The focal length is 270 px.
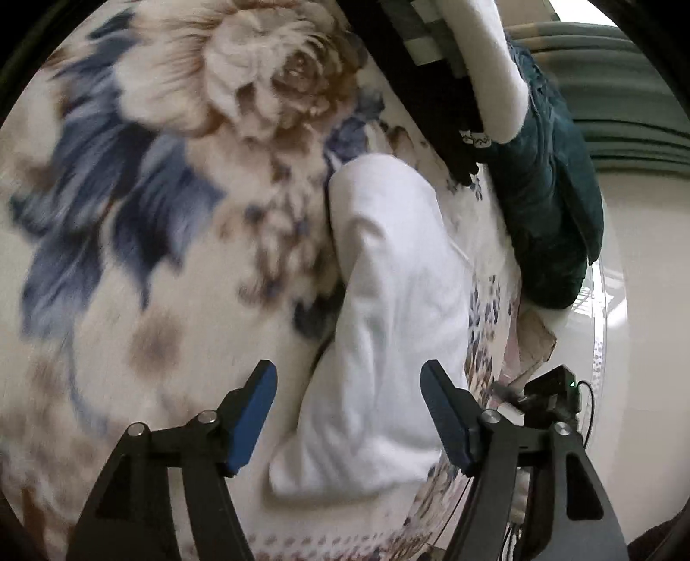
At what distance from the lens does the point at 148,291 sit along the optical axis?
9.0 centimetres

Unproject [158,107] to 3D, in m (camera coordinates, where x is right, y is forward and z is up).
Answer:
(-0.090, 0.079, 0.090)

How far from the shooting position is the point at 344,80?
0.174 meters

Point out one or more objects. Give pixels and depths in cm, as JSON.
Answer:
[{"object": "floral blanket", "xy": [151, 242], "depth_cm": 9.0}, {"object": "white garment", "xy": [388, 328], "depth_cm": 14.4}]

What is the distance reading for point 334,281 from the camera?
0.172 metres

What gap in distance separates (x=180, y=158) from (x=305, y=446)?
165mm

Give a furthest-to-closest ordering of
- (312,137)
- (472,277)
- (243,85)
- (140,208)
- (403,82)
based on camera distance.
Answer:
(472,277) → (403,82) → (312,137) → (243,85) → (140,208)

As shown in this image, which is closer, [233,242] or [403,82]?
[233,242]

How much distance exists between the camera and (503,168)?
0.402m

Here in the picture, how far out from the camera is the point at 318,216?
0.529 ft

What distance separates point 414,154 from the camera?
25.2cm

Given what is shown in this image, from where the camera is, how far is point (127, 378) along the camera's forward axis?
81 mm

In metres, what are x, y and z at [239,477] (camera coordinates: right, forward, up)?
(-0.061, 0.117, -0.105)

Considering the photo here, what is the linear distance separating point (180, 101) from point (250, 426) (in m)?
0.152

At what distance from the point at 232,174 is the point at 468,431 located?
151 millimetres

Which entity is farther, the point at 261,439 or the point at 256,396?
the point at 261,439

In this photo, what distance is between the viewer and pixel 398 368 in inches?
6.20

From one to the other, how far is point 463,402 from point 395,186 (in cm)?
13.3
